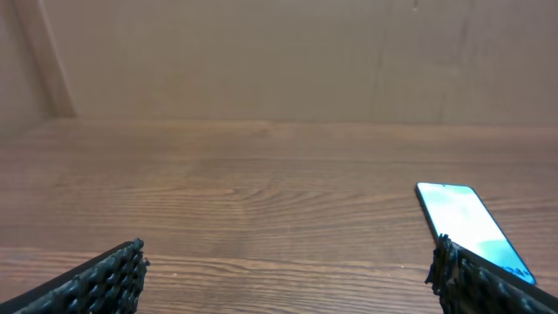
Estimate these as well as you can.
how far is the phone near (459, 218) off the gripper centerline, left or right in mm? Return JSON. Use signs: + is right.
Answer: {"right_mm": 219}
